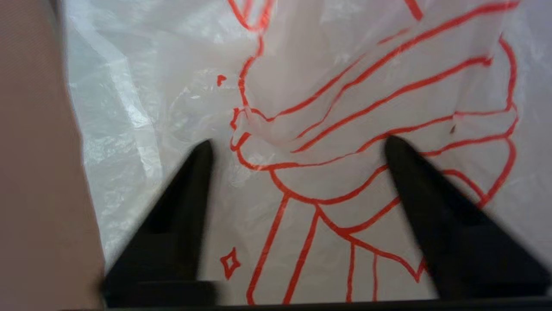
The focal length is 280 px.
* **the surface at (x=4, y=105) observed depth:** 22.0 cm
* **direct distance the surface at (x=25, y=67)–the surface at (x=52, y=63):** 1.9 cm
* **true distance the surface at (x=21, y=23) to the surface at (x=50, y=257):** 19.8 cm
